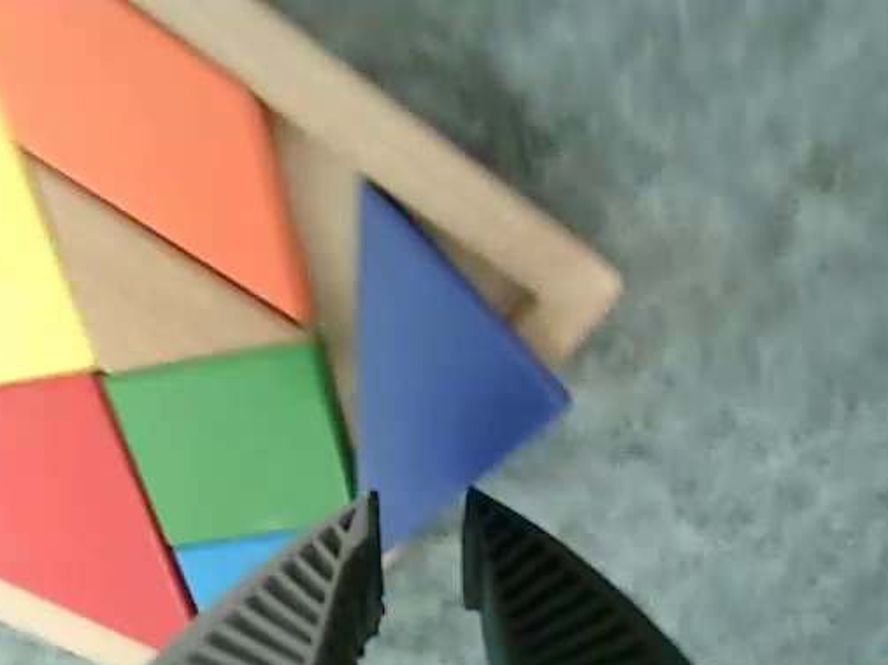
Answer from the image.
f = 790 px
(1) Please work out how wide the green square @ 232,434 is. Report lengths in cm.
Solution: 3.6 cm
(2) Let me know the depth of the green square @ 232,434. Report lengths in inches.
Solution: 5.3 in
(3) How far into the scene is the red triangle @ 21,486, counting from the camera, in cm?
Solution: 13.9 cm
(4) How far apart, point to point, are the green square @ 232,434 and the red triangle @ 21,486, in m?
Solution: 0.039 m
